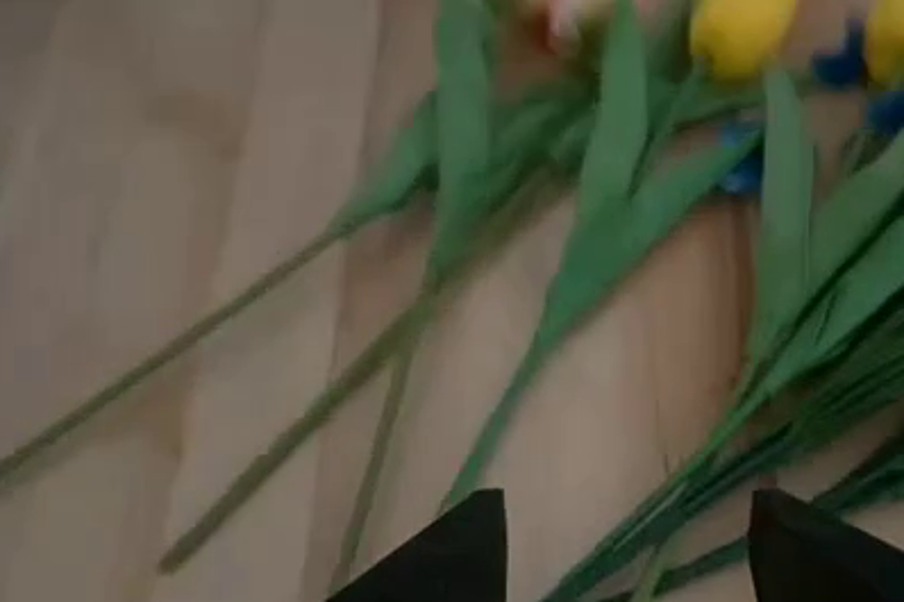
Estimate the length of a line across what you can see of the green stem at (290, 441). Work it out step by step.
Actual span ≈ 11.7 cm
Opposite edges: (161, 570), (438, 294)
Span in the image = √((438 - 161)² + (570 - 294)²) = 391 px
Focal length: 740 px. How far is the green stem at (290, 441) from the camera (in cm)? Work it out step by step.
Distance = focal length · actual span / span in the image = 740 · 11.7 / 391 = 22.1 cm
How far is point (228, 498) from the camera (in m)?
0.223
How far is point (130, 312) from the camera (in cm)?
25.0
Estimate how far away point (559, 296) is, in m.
0.232
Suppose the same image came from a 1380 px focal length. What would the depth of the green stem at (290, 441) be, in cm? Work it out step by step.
Distance = focal length · actual span / span in the image = 1380 · 11.7 / 391 = 41.3 cm
